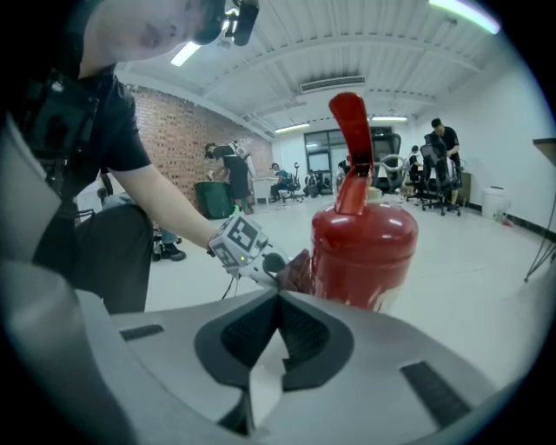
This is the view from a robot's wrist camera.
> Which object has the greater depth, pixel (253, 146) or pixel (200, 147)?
pixel (253, 146)
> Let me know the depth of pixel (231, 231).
0.21 m
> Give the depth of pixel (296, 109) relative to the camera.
3.35 m
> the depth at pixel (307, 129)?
4.50 m
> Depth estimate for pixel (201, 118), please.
2.10 m
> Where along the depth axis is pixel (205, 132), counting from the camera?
2.26 m
